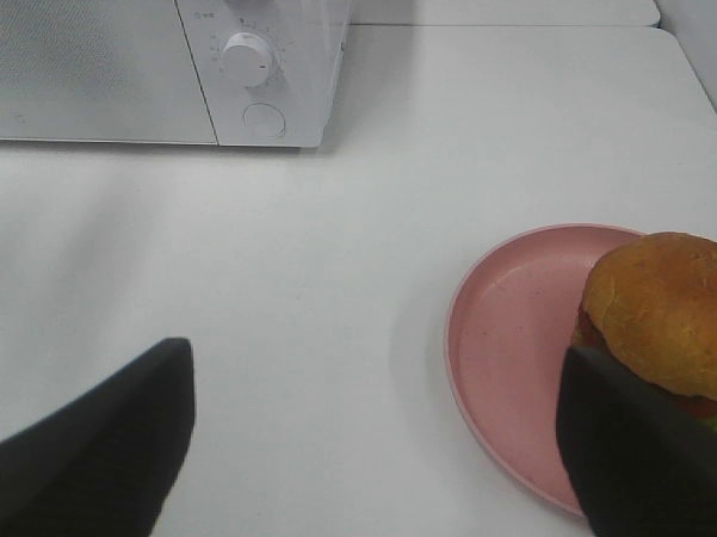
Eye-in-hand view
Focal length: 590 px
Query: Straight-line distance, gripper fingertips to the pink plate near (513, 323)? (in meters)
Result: 0.294 meters.
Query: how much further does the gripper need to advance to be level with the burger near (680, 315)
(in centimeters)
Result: 14.2 centimeters.
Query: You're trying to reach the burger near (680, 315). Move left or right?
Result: Right.
